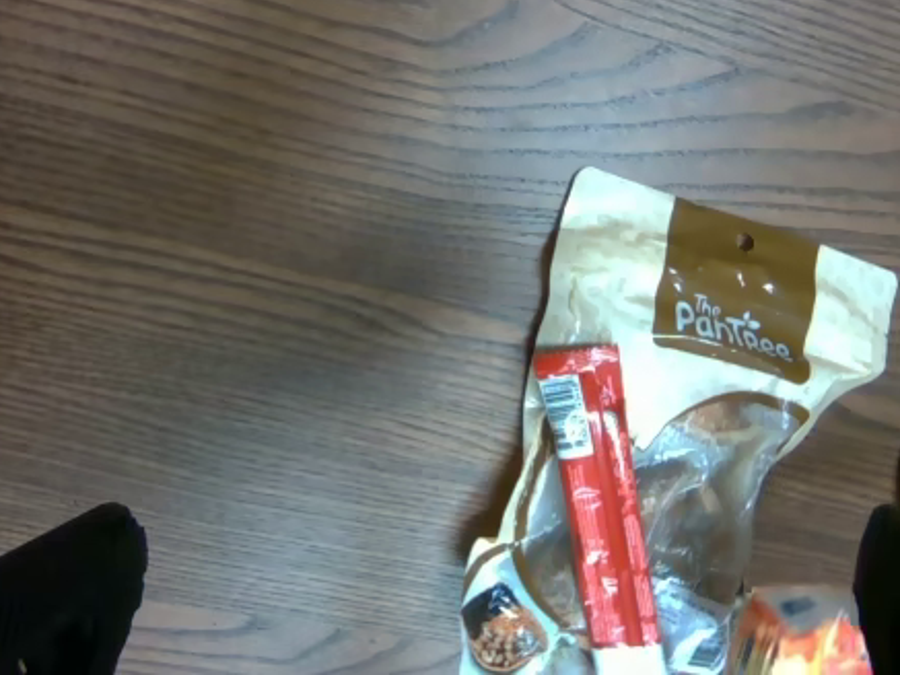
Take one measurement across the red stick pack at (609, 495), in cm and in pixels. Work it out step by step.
Real size ≈ 2.8 cm
Edge pixels: (566, 502), (635, 492)
Apparent size = sqrt((635 - 566)^2 + (502 - 492)^2) = 70 px
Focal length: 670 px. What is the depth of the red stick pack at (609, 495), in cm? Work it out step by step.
Depth = focal length * real size / apparent size = 670 * 2.8 / 70 = 26.8 cm
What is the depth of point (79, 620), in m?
0.071
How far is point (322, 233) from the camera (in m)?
0.265
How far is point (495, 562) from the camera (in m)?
0.287
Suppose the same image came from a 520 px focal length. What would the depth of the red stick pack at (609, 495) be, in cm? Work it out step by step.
Depth = focal length * real size / apparent size = 520 * 2.8 / 70 = 20.8 cm
